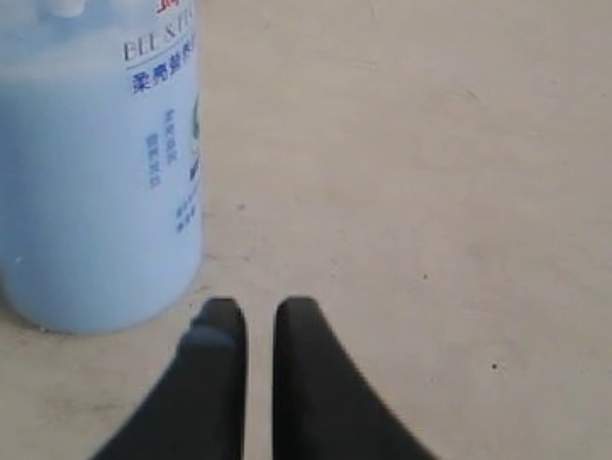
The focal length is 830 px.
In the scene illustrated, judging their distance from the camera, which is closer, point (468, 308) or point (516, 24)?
point (468, 308)

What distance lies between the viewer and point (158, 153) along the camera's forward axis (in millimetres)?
278

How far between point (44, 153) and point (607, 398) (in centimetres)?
21.1

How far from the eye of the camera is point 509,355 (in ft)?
1.054

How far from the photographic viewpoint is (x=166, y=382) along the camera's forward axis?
0.302 feet

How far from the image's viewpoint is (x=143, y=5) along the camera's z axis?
242 mm

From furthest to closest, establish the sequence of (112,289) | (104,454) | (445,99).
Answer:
(445,99) → (112,289) → (104,454)

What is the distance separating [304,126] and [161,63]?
171 mm

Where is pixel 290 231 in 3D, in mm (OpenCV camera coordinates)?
(-7, 1, 366)

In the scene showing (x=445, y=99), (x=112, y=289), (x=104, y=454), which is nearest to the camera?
(x=104, y=454)

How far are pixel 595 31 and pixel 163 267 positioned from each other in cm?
32.5

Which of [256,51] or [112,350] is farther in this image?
[256,51]

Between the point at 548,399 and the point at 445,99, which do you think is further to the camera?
the point at 445,99

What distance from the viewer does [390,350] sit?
321 millimetres

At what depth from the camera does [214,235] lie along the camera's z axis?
0.363m

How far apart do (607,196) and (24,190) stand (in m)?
0.259

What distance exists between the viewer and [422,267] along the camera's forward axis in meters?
0.353

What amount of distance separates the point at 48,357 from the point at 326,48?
250 mm

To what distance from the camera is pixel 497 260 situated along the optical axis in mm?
357

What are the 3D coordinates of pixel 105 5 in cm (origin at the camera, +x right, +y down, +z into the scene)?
(-5.8, -6.5, 23.6)

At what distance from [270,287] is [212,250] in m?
0.032

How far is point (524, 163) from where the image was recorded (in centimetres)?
40.6

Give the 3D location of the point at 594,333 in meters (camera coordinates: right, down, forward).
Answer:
(0.109, 0.038, 0.331)
